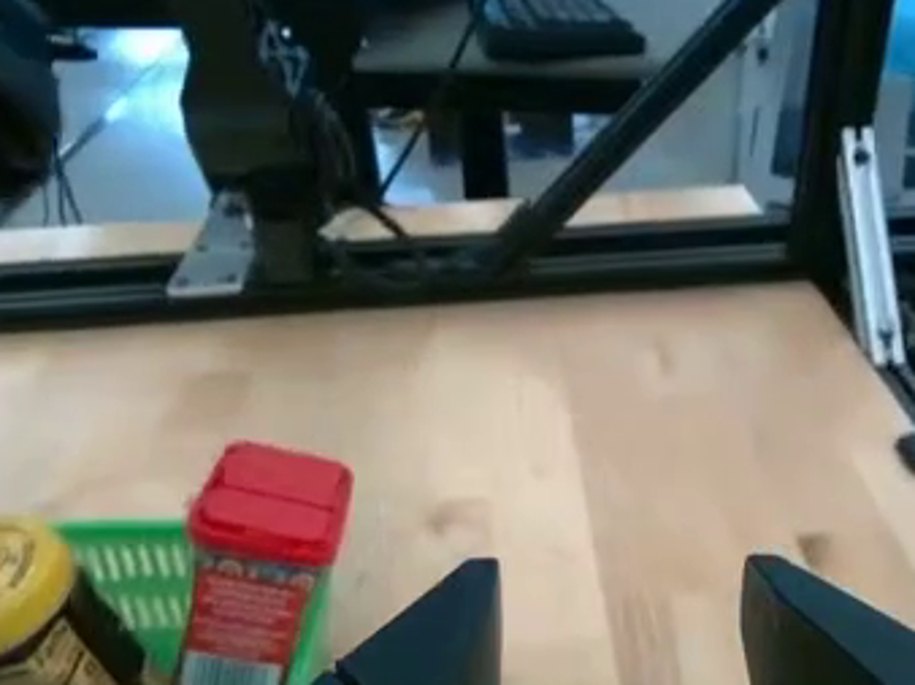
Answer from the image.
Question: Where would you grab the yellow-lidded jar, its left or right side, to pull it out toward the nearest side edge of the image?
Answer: Left.

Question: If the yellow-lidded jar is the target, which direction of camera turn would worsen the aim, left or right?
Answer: Right.

